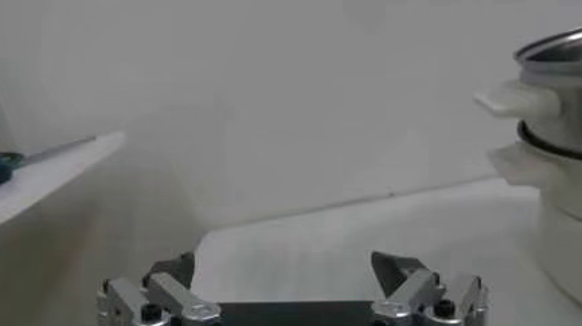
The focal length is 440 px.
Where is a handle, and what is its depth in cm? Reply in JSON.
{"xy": [518, 101], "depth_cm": 34.9}
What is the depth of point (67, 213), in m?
0.802
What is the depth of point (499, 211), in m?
0.584
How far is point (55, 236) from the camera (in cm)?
81.9
